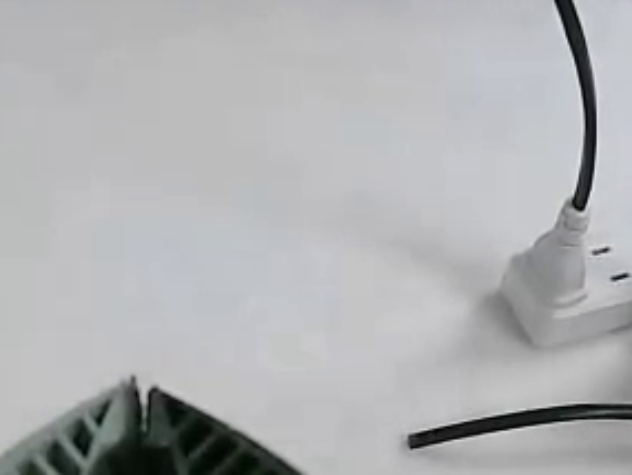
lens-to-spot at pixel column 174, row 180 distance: 337 mm.
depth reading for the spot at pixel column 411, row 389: 303 mm.
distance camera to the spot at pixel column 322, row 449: 289 mm.
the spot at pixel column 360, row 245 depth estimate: 331 mm.
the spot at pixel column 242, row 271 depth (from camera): 320 mm.
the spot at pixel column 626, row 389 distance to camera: 314 mm.
